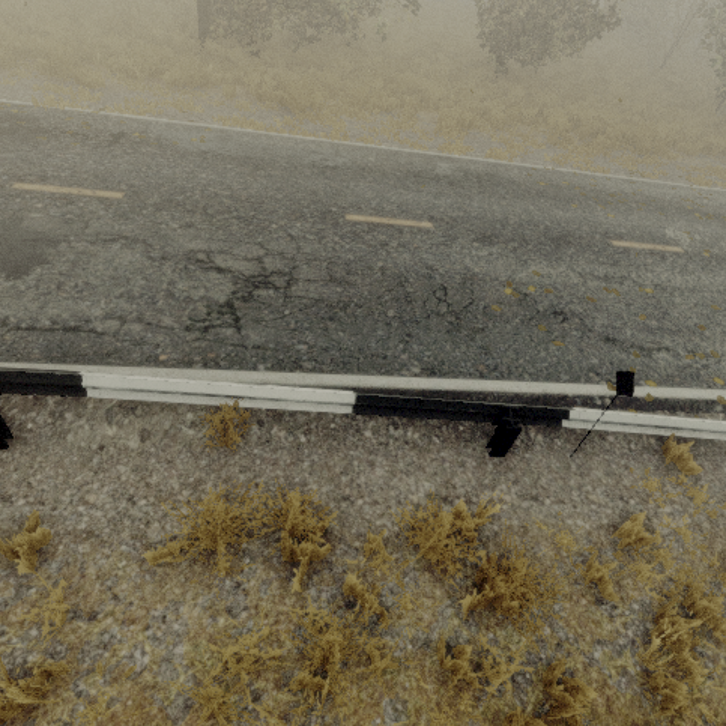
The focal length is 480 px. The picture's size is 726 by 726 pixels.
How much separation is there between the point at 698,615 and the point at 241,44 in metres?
16.8

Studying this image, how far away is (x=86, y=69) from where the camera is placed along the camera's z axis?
39.4 feet

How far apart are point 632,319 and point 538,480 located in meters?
3.56

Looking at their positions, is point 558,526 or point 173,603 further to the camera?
point 558,526

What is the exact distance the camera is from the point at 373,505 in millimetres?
4736

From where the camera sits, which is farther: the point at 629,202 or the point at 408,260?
the point at 629,202

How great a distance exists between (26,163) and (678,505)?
34.5ft

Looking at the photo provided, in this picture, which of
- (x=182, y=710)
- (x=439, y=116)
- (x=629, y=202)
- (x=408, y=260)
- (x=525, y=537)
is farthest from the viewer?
(x=439, y=116)

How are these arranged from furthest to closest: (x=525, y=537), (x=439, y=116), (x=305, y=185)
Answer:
(x=439, y=116) > (x=305, y=185) > (x=525, y=537)

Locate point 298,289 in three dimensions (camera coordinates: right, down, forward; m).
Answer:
(-0.87, -1.01, 6.63)

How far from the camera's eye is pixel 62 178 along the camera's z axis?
25.6 ft

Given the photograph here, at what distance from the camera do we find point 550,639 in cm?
405

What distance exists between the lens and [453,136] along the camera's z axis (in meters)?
12.3

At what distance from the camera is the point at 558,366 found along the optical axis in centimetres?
629

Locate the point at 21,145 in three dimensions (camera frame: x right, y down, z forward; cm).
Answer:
(-577, -370, 843)

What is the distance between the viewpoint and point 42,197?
733 centimetres

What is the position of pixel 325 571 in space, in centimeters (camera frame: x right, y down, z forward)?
(-32, 183, 423)

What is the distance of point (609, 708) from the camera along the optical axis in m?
3.75

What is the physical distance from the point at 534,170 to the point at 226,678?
11.4m

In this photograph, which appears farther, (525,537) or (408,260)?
(408,260)

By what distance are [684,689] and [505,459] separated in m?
2.41

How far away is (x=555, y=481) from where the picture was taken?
17.0 feet

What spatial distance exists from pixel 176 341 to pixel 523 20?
16.9m
